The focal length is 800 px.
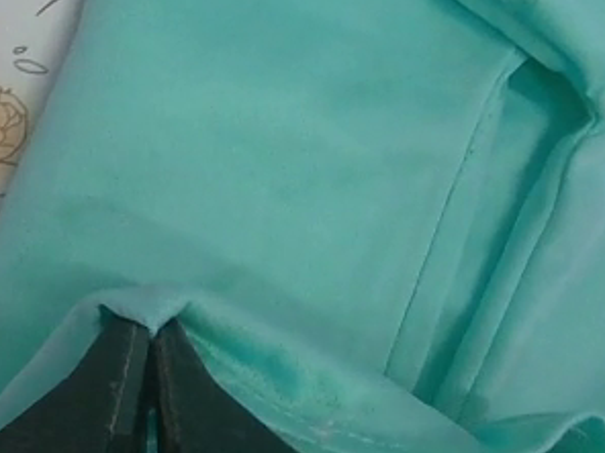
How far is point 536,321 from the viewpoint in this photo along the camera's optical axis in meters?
0.229

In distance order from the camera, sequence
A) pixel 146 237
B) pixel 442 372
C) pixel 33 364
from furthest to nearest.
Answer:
pixel 442 372
pixel 146 237
pixel 33 364

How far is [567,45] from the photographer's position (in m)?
0.227

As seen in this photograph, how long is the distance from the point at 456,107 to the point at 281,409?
3.81 inches

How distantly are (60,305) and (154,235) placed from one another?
27mm

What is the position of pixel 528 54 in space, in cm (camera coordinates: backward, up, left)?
(-23.2, 4.7, -6.0)

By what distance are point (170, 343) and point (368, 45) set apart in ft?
0.377

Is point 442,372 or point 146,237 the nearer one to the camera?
point 146,237

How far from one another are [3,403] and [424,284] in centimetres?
11.2

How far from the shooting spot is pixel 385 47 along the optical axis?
21.2 cm

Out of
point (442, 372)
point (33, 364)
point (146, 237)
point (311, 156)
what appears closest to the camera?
point (33, 364)

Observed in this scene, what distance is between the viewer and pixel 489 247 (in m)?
0.229

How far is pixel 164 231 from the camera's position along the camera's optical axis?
0.597 feet

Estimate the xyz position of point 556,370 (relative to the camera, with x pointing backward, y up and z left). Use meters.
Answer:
(-0.233, -0.039, -0.068)

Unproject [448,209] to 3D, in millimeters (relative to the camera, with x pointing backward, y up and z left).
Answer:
(-220, 4, -37)

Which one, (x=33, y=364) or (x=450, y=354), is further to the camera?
(x=450, y=354)

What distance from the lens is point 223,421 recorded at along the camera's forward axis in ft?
0.301

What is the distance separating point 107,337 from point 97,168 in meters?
0.059

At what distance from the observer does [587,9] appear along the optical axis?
0.231m

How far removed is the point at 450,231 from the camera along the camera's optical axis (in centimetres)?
22.1

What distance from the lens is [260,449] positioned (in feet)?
0.275

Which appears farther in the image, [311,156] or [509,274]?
[509,274]
